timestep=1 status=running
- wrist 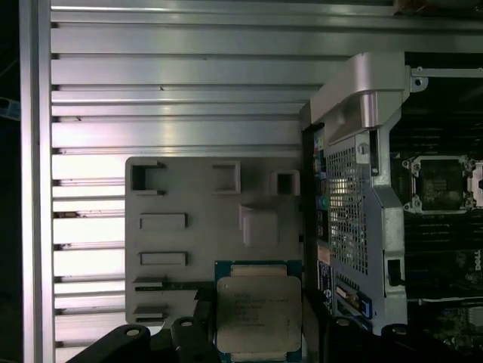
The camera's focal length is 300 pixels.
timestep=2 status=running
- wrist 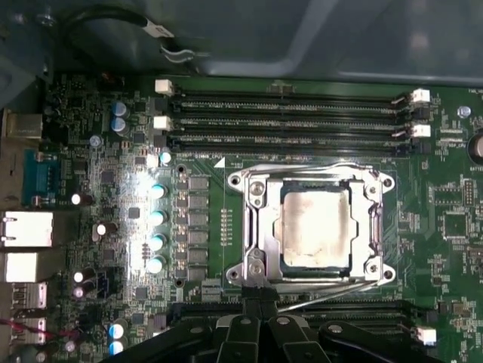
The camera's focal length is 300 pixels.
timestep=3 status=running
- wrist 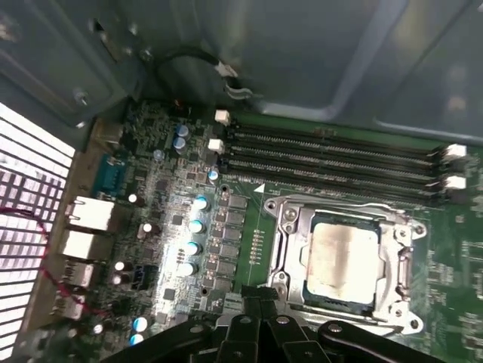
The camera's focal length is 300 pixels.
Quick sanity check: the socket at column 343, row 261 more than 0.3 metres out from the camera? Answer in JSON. {"estimate": false}
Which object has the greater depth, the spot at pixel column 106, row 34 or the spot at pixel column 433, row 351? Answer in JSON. {"estimate": "spot at pixel column 433, row 351"}
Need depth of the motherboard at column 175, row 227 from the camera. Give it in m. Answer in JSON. {"estimate_m": 0.198}
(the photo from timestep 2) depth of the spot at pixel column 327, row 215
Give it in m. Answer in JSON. {"estimate_m": 0.176}
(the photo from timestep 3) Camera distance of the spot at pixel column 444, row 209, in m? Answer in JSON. {"estimate_m": 0.192}
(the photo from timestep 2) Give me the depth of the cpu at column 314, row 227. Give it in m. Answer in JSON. {"estimate_m": 0.175}
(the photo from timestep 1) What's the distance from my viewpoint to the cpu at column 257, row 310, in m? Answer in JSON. {"estimate_m": 0.150}
